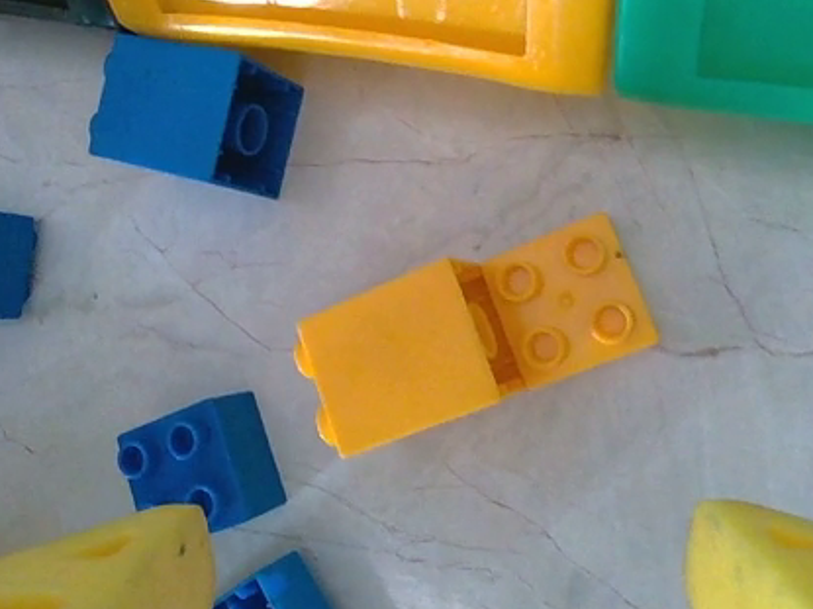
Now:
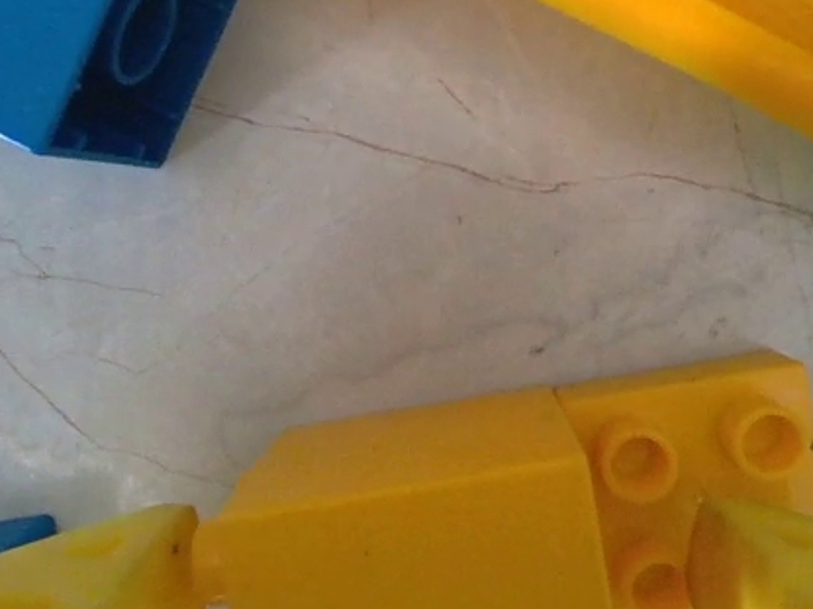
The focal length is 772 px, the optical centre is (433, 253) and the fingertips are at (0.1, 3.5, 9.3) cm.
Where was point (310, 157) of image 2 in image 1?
[346, 175]
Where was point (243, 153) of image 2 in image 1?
[315, 182]
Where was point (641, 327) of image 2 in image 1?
[529, 221]
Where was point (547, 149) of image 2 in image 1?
[459, 139]
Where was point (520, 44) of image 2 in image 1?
[435, 91]
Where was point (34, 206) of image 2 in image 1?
[224, 232]
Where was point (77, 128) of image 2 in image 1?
[225, 172]
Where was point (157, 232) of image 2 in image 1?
[281, 232]
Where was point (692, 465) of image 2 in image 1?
[549, 277]
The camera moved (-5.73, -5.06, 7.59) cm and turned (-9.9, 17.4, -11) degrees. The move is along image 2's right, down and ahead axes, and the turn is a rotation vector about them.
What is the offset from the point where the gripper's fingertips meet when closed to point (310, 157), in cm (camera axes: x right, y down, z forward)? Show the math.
Match in image 1: (346, 175)
Lens distortion: small
With the camera's turn undone = (346, 175) rotated by (9.9, -17.4, 11) degrees = (118, -18)
Shift in x = 118 - 310 = -192 px
Pixels from centre = 118 - 433 = -315 px
Depth = (focal length * move right - pixels from centre * move ahead) / shift = (772 * (-5.73) - (-315) * 7.59) / (-192) = (-4423.56 - (-2390.85)) / (-192) = -2032.71 / (-192) = 10.6 cm
Right of the camera = (x - centre x) * depth / focal length = (310 - 433) * 10.6 / 772 = -1.7 cm
Down from the camera = (y - centre y) * depth / focal length = (157 - 253) * 10.6 / 772 = -1.3 cm
From the fingertips = (right, down, depth) - fingertips = (-1.7, -1.3, 10.6) - (0.1, 3.5, 9.3) = (-1.8, -4.8, 1.3) cm
Would closing now pinch that exact spot? no
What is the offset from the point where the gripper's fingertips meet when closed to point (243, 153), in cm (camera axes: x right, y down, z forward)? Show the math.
Match in image 1: (315, 182)
Lens distortion: small
With the camera's turn undone = (315, 182) rotated by (9.9, -17.4, 11) degrees = (79, -20)
Shift in y = -20 - 153 = -173 px
Pixels from centre = -20 - 253 = -273 px
Depth = (focal length * move down - pixels from centre * move ahead) / shift = (772 * (-5.06) - (-273) * 7.59) / (-173) = (-3906.32 - (-2072.07)) / (-173) = -1834.25 / (-173) = 10.6 cm
Right of the camera = (x - centre x) * depth / focal length = (243 - 433) * 10.6 / 772 = -2.6 cm
Down from the camera = (y - centre y) * depth / focal length = (153 - 253) * 10.6 / 772 = -1.4 cm
From the fingertips = (right, down, depth) - fingertips = (-2.6, -1.4, 10.6) - (0.1, 3.5, 9.3) = (-2.7, -4.9, 1.3) cm
Would closing now pinch that exact spot? no
